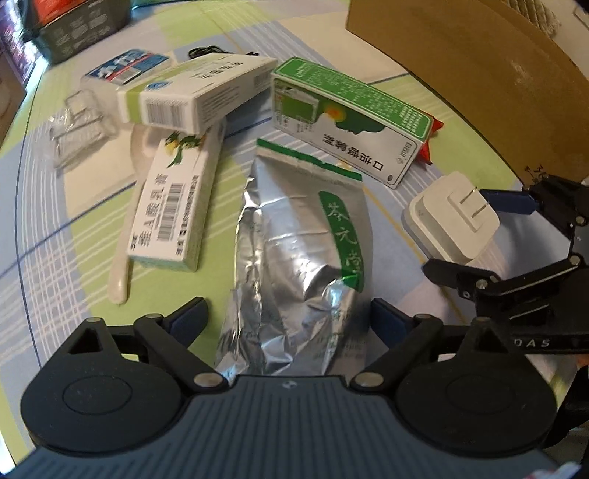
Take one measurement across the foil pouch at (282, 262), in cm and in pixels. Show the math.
Actual size ≈ 7.1 cm
Edge pixels: (234, 254), (371, 277)
Apparent size = √((371 - 234)² + (277 - 254)²) = 139 px
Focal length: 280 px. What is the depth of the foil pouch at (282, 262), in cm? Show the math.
Distance from the camera = focal length · actual size / apparent size = 280 · 7.1 / 139 = 14.3 cm
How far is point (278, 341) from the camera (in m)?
0.118
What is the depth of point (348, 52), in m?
0.269
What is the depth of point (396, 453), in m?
0.036
